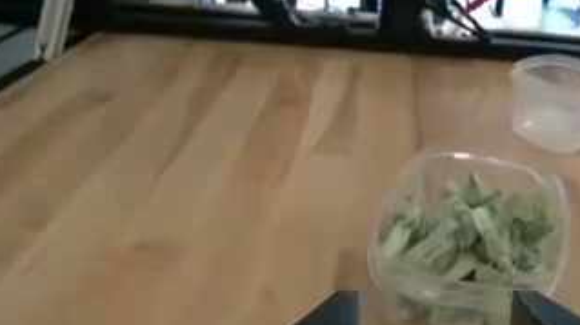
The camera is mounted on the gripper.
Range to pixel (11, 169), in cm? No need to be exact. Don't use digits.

Forty-five centimetres

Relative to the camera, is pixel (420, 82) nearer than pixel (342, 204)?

No

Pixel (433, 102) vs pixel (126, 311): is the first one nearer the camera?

No

